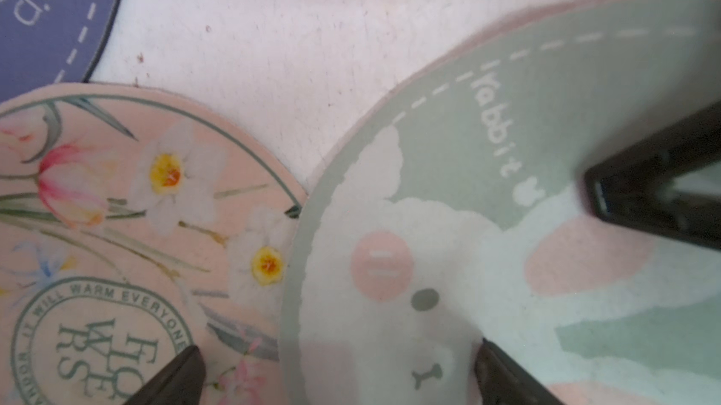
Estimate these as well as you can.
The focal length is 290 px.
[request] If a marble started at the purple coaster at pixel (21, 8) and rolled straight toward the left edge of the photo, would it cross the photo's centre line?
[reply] no
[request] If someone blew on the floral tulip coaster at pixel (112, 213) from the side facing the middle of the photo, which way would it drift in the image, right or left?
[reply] left
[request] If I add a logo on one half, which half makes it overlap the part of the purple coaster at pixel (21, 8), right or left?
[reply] left
